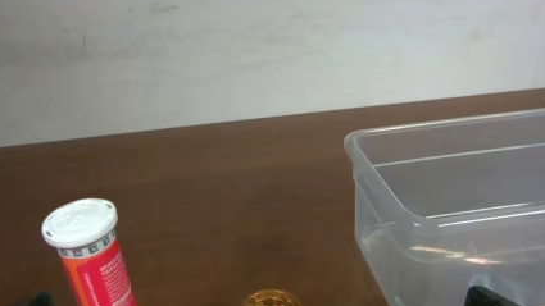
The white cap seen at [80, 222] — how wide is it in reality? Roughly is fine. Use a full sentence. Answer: To grasp the white cap seen at [80, 222], the gripper must open about 3 cm.
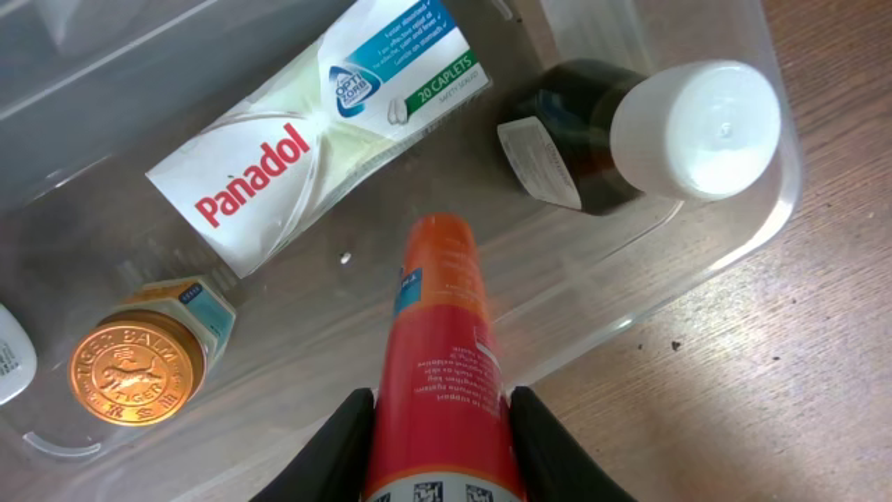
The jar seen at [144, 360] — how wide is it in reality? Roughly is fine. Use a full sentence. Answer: To grasp the jar seen at [144, 360], the gripper must open about 4 cm.
